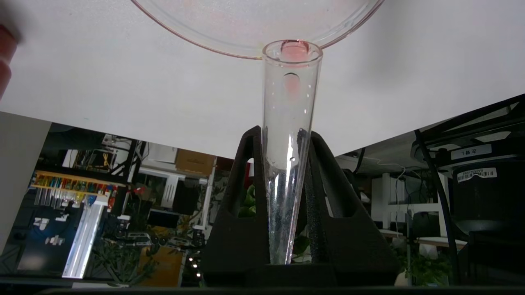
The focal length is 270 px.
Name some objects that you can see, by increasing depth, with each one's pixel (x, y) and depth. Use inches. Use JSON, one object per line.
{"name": "black cylindrical machine", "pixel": [488, 196], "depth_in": 10.3}
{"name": "cardboard box", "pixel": [186, 160], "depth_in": 96.9}
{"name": "green plant", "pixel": [425, 271], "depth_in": 102.6}
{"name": "white shelf", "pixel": [437, 241], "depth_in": 102.8}
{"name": "green plant", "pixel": [122, 263], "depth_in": 121.5}
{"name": "cardboard box", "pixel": [166, 273], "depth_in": 122.6}

